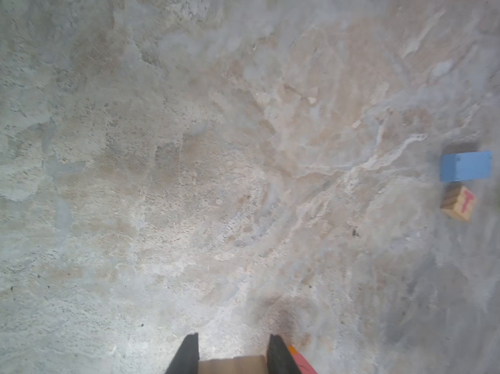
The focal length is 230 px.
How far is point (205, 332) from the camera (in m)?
0.202
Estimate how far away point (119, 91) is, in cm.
16.5
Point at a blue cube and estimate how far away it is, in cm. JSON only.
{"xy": [462, 166], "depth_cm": 25.6}
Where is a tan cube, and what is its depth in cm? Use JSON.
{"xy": [457, 206], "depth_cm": 26.2}
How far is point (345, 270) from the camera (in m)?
0.242
